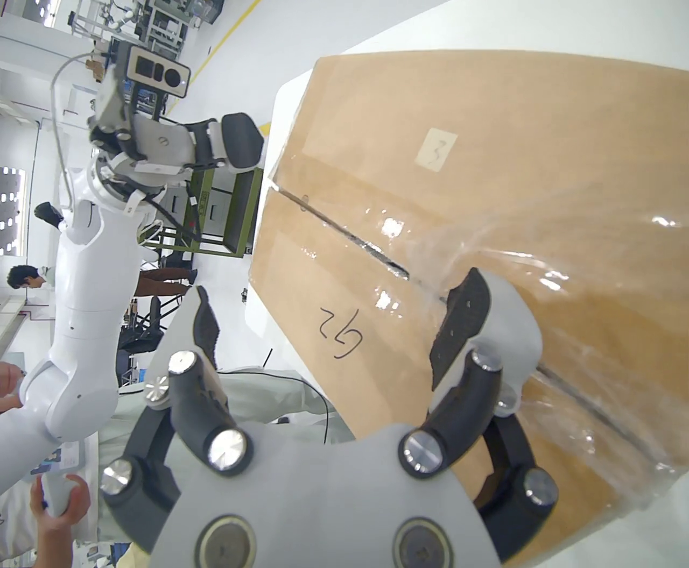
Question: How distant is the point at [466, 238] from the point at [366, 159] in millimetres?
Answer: Approximately 94 mm.

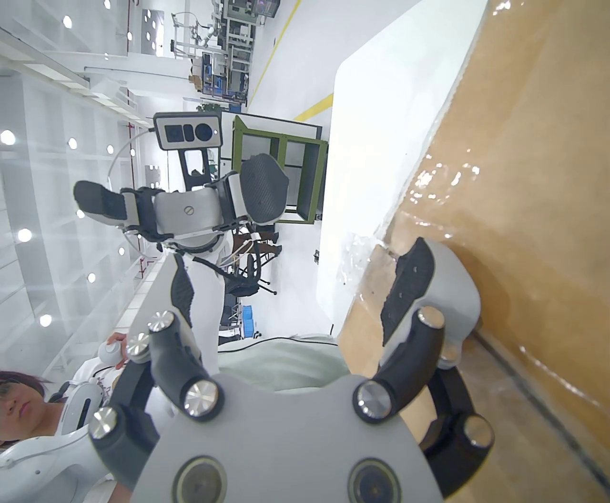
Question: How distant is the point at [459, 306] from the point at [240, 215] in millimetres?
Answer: Approximately 171 mm.

